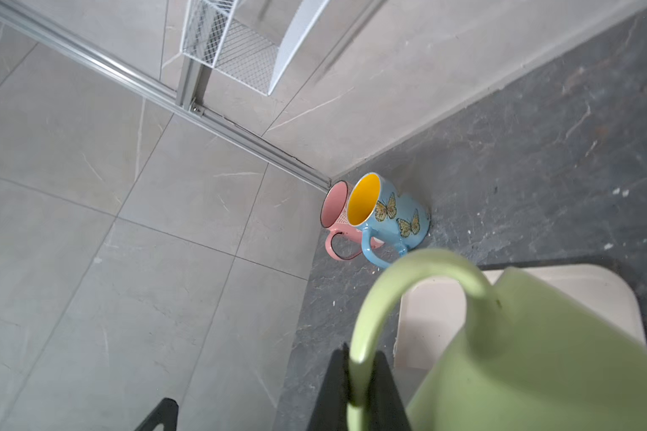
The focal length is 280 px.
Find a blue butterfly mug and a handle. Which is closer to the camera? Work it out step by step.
Blue butterfly mug: pixel (391, 218), depth ≈ 41.9 cm
Handle: pixel (425, 263), depth ≈ 8.0 cm
Depths: 8.0 < 41.9
Answer: handle
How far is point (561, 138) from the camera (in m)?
0.348
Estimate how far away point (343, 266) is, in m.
0.628
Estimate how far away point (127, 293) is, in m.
0.582
